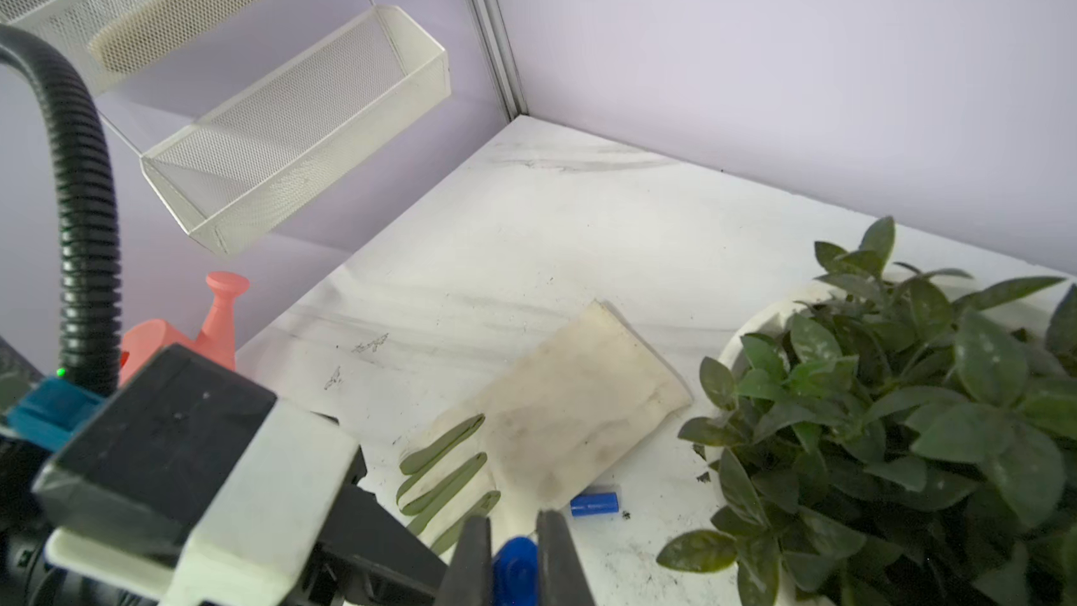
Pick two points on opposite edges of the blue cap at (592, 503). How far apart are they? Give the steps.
Real size ≈ 3.4 cm
Opposite edges: (571, 506), (617, 501)
Size in the image = sqrt((617 - 571)^2 + (506 - 501)^2) = 46 px
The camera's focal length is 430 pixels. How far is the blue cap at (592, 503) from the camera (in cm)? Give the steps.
Distance = focal length * real size / size in the image = 430 * 3.4 / 46 = 31.8 cm
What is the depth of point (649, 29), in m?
0.474
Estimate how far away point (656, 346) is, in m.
0.384
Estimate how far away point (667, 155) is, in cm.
56.4
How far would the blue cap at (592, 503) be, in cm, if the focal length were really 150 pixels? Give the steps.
Distance = focal length * real size / size in the image = 150 * 3.4 / 46 = 11.1 cm
